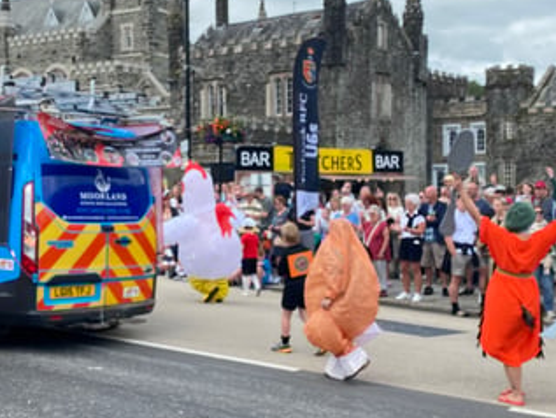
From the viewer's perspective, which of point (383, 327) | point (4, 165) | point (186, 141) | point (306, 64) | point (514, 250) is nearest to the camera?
point (514, 250)

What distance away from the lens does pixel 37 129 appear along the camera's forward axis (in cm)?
945

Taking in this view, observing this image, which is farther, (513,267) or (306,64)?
(306,64)

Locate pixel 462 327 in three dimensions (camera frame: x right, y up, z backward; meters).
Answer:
(2.58, -1.66, -12.52)

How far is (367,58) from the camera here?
5065cm

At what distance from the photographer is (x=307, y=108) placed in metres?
17.0

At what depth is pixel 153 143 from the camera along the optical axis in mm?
10666

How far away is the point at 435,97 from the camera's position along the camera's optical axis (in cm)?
6151

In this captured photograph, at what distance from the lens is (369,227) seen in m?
15.5

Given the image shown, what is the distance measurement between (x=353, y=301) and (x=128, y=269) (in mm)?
3130

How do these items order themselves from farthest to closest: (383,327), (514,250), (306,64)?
(306,64) → (383,327) → (514,250)

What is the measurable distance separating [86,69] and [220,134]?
3337 cm

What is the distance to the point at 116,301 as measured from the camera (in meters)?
10.3

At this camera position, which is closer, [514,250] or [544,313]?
[514,250]

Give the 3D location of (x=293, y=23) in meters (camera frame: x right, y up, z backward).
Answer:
(0.90, 10.66, -52.32)

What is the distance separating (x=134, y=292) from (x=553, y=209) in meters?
7.67

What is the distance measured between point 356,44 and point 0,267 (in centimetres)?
4203

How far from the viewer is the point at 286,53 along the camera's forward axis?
162ft

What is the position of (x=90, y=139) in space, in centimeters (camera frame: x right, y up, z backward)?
(-209, 77, -999)

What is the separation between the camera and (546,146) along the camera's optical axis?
158 ft

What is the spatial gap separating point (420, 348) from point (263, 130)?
3636 centimetres

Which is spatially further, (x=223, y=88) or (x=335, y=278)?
(x=223, y=88)

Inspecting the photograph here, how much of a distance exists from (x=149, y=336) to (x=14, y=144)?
297cm
